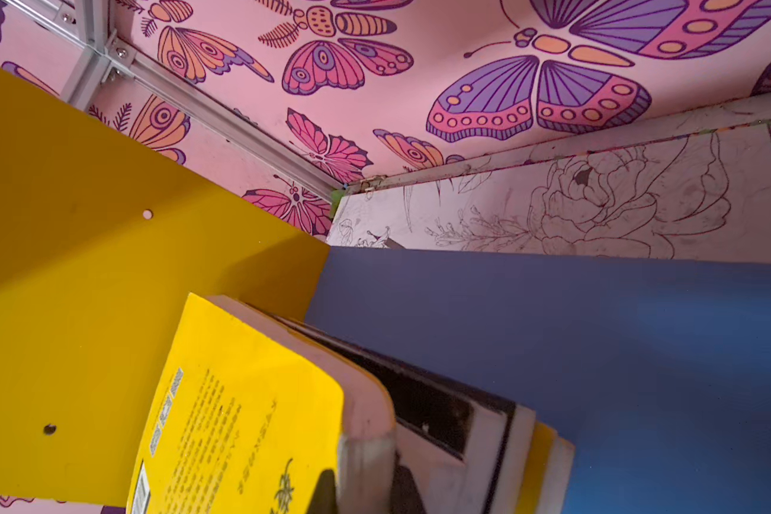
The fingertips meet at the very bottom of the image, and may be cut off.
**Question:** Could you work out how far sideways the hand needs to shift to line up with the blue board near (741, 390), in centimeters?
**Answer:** 9.8 centimeters right

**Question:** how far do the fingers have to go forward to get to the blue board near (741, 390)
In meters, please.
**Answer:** 0.018 meters

